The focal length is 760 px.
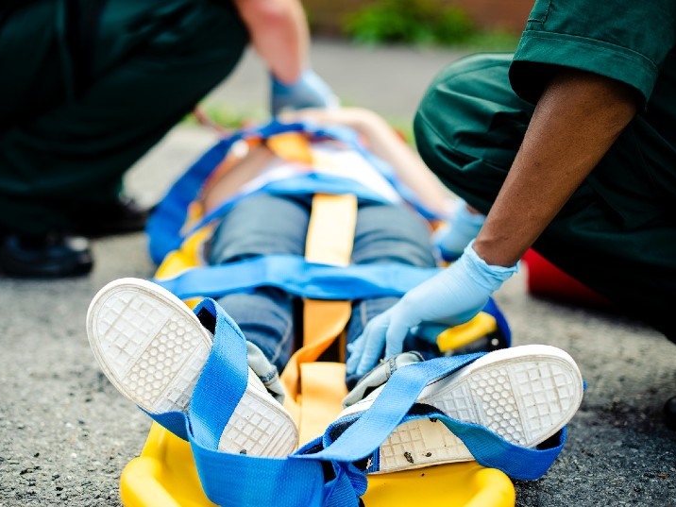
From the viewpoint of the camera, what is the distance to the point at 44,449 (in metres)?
1.17

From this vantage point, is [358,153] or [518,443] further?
[358,153]

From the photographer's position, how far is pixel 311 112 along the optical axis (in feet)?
6.56

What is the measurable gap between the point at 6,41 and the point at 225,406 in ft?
4.00

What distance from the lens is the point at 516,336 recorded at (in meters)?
1.67

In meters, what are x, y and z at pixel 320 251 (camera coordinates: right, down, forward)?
(-0.03, 0.00, 1.40)

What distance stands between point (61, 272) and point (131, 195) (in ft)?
1.83

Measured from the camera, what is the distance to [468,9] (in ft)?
20.1

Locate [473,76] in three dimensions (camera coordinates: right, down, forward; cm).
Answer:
(24, -31, 133)

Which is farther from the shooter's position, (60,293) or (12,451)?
(60,293)

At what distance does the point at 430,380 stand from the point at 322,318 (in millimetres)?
351

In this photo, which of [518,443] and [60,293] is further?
[60,293]

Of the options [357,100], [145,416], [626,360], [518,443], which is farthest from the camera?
[357,100]

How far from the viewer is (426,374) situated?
985 millimetres

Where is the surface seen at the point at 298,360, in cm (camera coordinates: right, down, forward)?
(-6, 17, 122)

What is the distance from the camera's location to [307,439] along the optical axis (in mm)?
1064

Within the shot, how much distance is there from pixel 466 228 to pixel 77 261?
38.0 inches

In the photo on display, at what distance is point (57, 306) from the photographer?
67.2 inches

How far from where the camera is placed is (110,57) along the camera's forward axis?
1788 mm

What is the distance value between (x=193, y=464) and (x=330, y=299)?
0.41m

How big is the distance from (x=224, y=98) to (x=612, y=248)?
9.70ft

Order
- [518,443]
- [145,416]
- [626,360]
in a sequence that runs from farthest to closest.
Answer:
[626,360] > [145,416] > [518,443]

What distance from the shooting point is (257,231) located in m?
1.44
